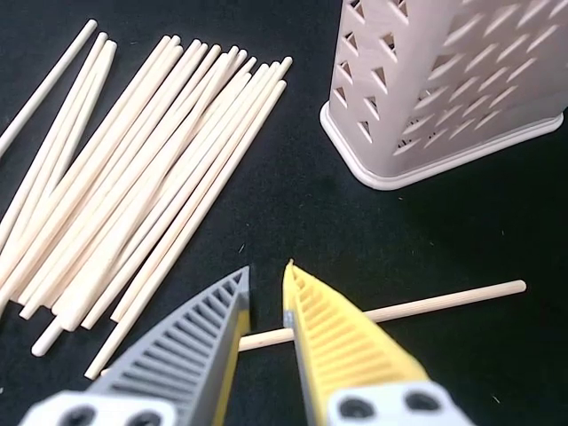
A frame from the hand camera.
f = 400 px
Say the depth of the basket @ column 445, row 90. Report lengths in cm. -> 16.6 cm.
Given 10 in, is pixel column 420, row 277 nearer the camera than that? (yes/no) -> Yes.
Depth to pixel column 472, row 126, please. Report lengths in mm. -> 203 mm.
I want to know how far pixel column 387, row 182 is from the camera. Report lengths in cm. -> 21.7 cm.
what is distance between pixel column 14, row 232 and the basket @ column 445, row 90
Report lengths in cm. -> 21.0 cm.
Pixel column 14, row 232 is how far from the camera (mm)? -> 200 mm.
